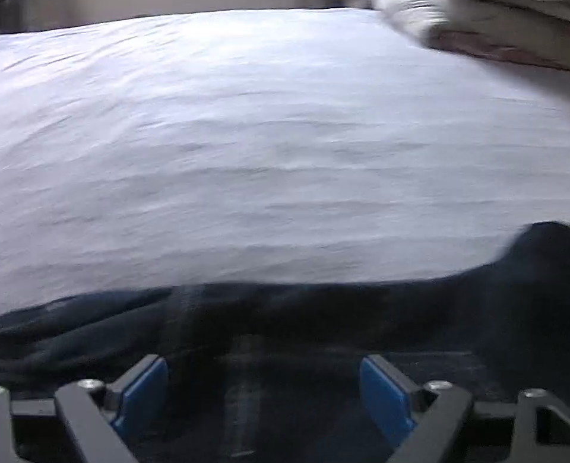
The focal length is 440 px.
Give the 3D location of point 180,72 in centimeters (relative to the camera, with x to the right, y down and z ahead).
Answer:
(-16.7, -26.1, 67.7)

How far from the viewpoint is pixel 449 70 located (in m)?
0.737

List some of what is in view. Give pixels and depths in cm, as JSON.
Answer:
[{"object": "white bed", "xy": [206, 124], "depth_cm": 47.0}]

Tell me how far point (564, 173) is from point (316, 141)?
0.907ft

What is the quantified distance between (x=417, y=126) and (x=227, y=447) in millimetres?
424

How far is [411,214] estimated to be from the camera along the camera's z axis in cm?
33.2

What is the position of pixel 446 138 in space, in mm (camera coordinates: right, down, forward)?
(180, -105, 466)

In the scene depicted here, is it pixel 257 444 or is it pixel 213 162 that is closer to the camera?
pixel 257 444

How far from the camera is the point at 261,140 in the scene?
438 mm

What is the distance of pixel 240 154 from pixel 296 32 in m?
0.715

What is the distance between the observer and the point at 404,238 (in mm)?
305

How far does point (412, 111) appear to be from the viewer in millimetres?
530

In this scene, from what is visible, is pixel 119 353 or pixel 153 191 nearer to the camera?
pixel 119 353

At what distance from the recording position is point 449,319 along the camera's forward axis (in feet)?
0.719

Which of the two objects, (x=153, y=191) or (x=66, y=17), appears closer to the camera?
(x=153, y=191)

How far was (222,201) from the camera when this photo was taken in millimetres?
342

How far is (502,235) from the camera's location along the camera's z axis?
312 mm

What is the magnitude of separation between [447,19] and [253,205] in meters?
0.807
